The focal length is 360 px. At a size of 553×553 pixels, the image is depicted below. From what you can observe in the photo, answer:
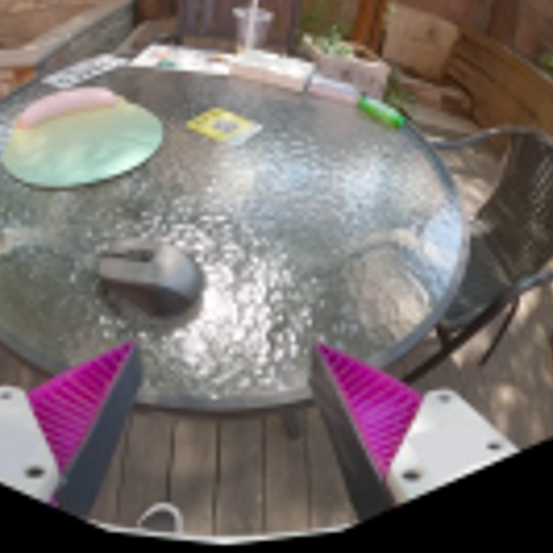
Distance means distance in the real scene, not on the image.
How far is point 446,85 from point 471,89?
0.397m

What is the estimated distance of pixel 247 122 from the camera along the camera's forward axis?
20.15 inches

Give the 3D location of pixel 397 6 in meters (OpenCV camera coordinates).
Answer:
(1.295, -2.502, 2.655)

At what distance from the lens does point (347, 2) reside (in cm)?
275.4

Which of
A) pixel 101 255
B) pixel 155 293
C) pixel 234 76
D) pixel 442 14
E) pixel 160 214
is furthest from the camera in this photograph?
pixel 442 14

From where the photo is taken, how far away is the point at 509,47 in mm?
2426

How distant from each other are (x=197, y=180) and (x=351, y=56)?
70.57 inches

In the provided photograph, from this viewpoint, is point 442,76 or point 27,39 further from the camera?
point 442,76

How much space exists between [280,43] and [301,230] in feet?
3.885

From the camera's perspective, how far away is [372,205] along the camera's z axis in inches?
17.28

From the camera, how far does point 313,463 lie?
90.2cm

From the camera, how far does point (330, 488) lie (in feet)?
2.816

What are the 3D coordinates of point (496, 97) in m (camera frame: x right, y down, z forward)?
(2.068, -1.458, 2.523)

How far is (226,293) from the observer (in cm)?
31.4

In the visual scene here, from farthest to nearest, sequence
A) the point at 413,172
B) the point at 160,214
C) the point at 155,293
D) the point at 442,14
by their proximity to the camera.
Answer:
the point at 442,14 → the point at 413,172 → the point at 160,214 → the point at 155,293

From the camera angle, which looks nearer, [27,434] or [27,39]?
[27,434]

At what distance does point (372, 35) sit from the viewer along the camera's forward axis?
6.544ft

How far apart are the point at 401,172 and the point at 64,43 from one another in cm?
199.7

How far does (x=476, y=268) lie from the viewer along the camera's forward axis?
932mm

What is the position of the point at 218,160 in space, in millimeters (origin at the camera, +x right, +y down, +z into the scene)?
(-72, -145, 436)

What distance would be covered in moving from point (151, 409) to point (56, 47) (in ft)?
6.661

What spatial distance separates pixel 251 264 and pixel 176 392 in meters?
0.143
